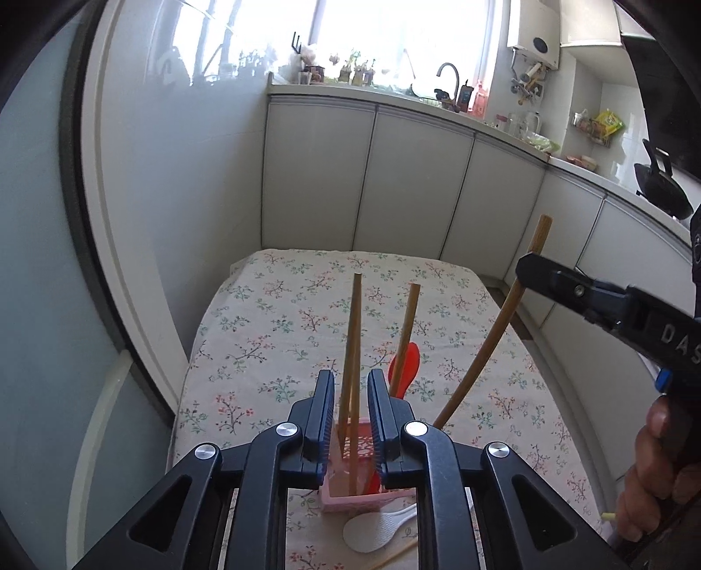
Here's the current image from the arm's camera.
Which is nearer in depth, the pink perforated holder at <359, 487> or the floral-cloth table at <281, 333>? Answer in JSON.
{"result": "pink perforated holder"}

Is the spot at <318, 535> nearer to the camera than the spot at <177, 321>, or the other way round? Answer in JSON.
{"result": "spot at <318, 535>"}

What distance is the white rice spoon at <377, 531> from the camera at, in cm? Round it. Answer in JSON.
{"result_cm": 21}

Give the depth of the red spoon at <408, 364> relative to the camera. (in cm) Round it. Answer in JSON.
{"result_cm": 22}

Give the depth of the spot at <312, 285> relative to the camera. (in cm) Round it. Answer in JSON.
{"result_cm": 55}

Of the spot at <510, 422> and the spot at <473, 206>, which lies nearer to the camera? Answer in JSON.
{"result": "spot at <510, 422>"}

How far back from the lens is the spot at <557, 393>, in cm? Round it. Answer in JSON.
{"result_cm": 81}

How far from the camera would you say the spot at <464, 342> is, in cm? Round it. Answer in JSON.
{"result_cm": 48}

